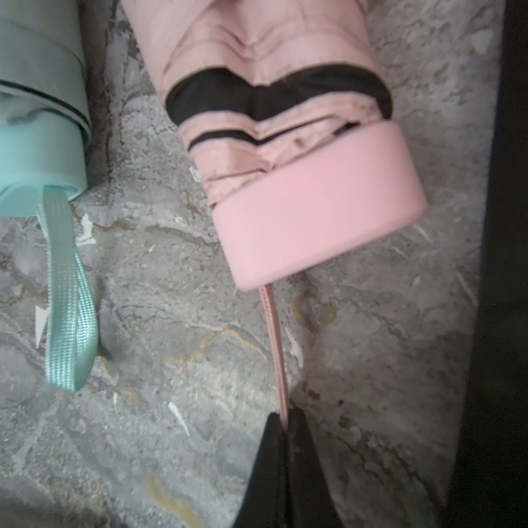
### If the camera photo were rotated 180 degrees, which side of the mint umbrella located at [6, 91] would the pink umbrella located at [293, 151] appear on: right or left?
Left.

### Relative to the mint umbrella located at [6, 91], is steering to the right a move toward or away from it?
Away from.

